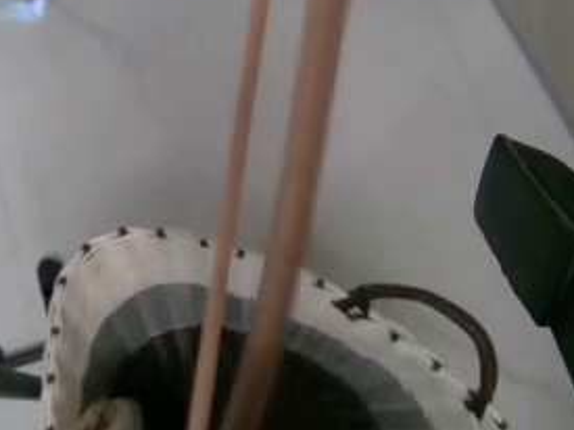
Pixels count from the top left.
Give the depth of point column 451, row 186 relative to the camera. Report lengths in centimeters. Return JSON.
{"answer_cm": 113.5}
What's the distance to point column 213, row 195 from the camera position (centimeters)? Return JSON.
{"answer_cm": 107.7}
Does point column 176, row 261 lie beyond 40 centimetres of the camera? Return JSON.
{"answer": true}
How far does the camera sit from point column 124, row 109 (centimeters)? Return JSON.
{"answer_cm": 108.5}
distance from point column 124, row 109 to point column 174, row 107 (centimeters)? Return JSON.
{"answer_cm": 8.3}
